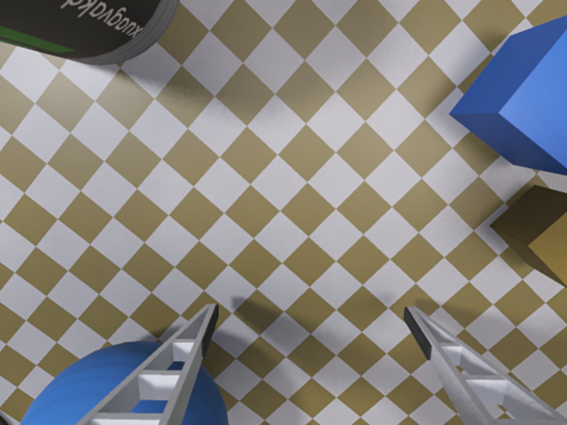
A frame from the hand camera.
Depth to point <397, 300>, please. 14.5 cm
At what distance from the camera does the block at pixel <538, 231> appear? 11.7 cm
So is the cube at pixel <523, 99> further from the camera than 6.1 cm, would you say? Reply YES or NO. YES
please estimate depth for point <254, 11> 12.0 cm
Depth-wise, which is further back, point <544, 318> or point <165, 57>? Point <544, 318>
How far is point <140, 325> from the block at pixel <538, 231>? 14.7 cm
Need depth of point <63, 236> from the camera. 13.9 cm
